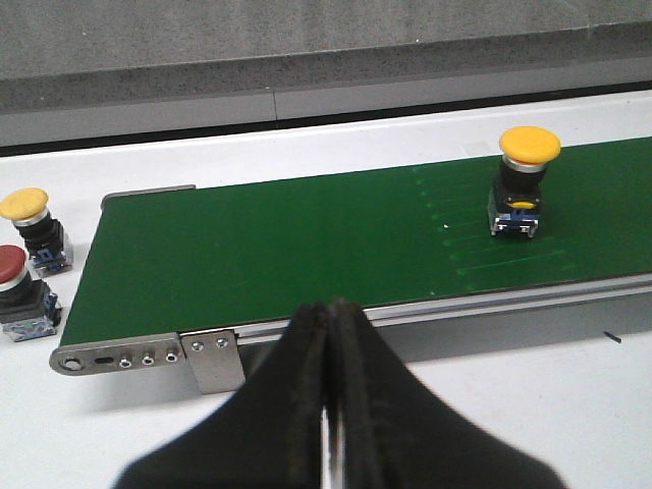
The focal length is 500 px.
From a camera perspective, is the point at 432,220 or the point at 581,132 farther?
the point at 581,132

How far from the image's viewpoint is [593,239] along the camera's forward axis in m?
0.361

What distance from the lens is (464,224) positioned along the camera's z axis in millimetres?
380

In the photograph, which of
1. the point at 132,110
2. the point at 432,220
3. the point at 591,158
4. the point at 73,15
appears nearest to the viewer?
the point at 432,220

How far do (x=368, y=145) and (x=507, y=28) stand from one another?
21.3 cm

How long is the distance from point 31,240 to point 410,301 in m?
0.323

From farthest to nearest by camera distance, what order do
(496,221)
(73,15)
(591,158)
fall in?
(73,15) > (591,158) > (496,221)

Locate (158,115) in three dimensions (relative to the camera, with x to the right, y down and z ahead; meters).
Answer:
(-0.200, -0.126, 0.596)

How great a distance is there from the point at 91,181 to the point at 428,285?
40.4cm

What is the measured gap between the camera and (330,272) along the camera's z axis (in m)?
0.350

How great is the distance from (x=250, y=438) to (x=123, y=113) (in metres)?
0.592

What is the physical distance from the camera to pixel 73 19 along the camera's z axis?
658mm

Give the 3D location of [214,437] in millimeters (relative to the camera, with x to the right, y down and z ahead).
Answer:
(-14, 27, 64)

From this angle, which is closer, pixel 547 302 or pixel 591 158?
pixel 547 302

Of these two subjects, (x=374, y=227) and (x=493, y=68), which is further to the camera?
(x=493, y=68)

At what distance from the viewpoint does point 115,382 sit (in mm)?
371

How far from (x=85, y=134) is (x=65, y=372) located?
0.369 m

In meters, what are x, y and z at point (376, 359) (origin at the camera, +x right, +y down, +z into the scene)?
(0.009, 0.024, 0.088)

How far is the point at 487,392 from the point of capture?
0.351m

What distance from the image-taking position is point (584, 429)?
329 millimetres

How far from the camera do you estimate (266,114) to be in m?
0.622

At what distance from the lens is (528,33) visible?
577mm

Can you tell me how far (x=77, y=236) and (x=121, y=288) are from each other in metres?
0.180
